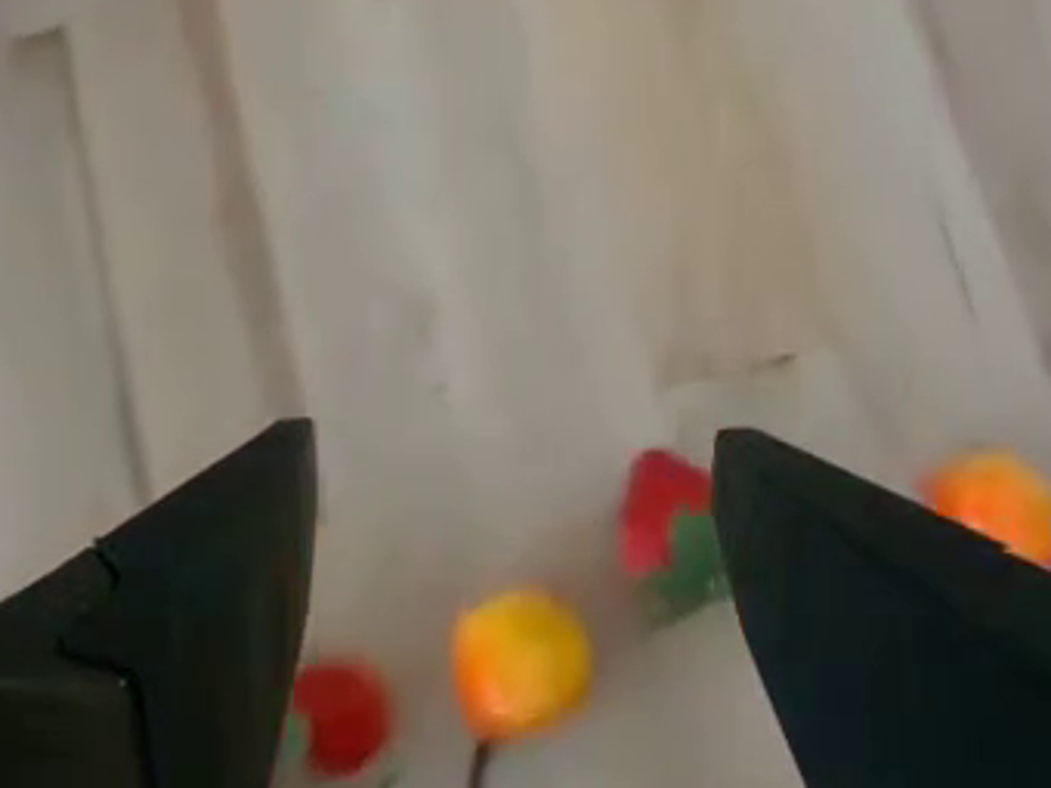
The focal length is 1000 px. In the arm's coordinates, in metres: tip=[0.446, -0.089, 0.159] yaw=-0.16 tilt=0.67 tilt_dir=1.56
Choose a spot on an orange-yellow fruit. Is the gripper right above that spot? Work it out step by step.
Orange-yellow fruit: at (990, 492)
Where the gripper would land: (537, 543)
Offset right in the picture ≈ 0.098 m
Offset up in the picture ≈ 0.009 m
Picture right, in the arm's axes = (cos(yaw), sin(yaw)) = (cos(-0.16), sin(-0.16)) = (0.987, -0.159)
Picture up, in the arm's axes = (-sin(yaw), cos(yaw)) = (0.159, 0.987)
Move = offset right × picture right + offset up × picture up = 0.098 × (0.987, -0.159) + 0.009 × (0.159, 0.987) = (0.098, -0.007) m
Target = tip + move = (0.446, -0.089) + (0.098, -0.007) = (0.544, -0.096) m
Distance to move = √(0.098² + (-0.007)²) = 0.098 m
Lined up (within 0.02 m)? 0.098 ≥ 0.02, so no
